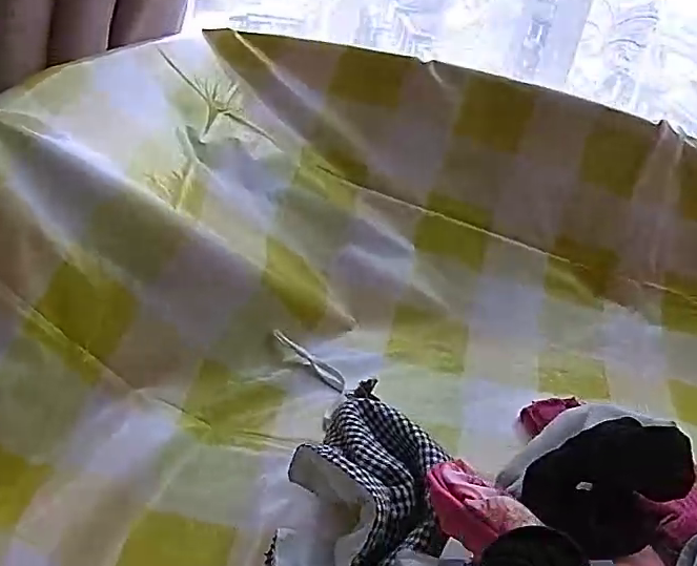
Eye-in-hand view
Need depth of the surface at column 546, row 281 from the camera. 527 mm
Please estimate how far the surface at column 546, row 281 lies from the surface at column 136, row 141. 342 mm
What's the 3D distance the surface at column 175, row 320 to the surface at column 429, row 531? 203 mm
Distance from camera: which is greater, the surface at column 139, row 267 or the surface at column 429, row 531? the surface at column 139, row 267
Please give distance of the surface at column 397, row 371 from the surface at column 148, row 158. 222 mm
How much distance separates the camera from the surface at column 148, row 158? 400 mm
